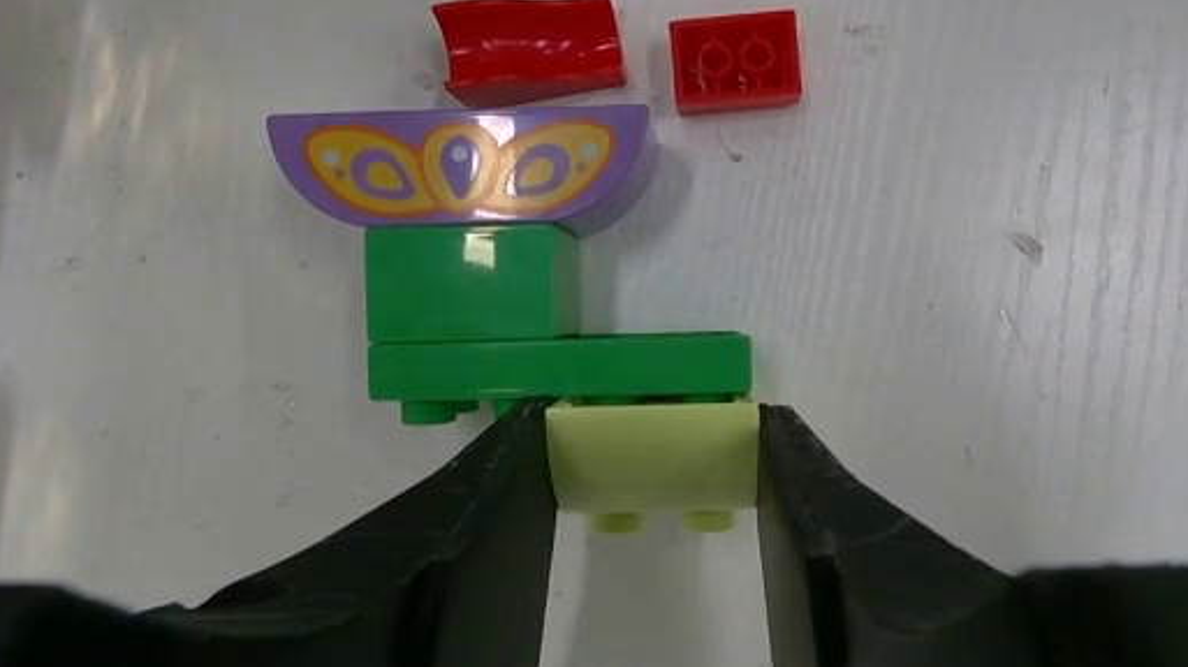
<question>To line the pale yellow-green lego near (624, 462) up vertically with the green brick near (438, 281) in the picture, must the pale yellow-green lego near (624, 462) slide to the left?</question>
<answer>yes</answer>
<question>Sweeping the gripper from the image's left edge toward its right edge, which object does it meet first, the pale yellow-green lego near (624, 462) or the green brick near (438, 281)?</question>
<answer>the green brick</answer>
